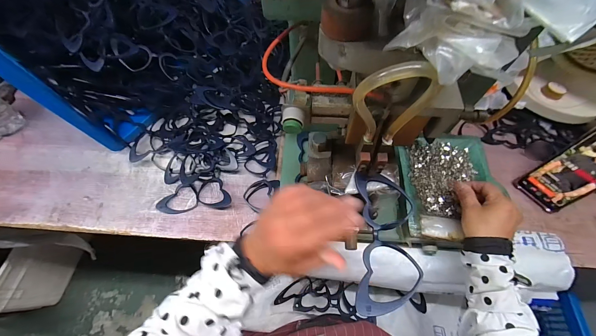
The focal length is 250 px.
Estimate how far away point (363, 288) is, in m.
0.253
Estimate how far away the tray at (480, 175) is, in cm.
42.0
